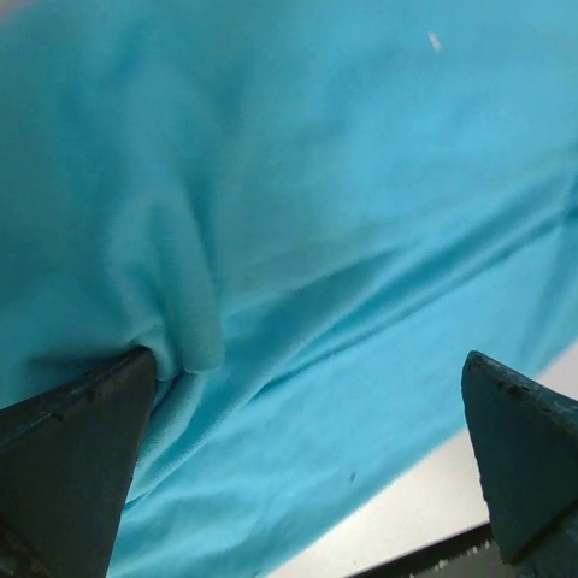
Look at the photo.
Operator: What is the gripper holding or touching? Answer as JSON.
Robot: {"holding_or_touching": "blue cloth"}
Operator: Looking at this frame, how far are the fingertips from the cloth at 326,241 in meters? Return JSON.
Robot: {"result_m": 0.040}
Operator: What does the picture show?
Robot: A close-up of a wrinkled blue cloth on a white surface, with two dark gripper fingers at the lower edges.
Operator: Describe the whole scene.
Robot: A bright blue cloth with folds and creases fills most of the view, lying over a white surface. Two dark gripper fingers reach in from the lower left and lower right, and the cloth is bunched up by the left one. A dark strip is visible past the edge of the white surface at the bottom.
